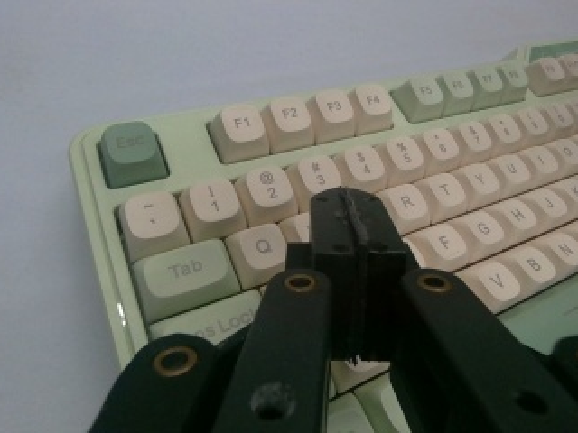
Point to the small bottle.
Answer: no small bottle visible
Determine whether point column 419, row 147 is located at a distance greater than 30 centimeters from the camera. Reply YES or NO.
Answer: NO
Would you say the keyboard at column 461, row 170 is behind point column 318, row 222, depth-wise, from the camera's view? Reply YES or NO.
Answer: YES
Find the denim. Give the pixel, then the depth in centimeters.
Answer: denim not found
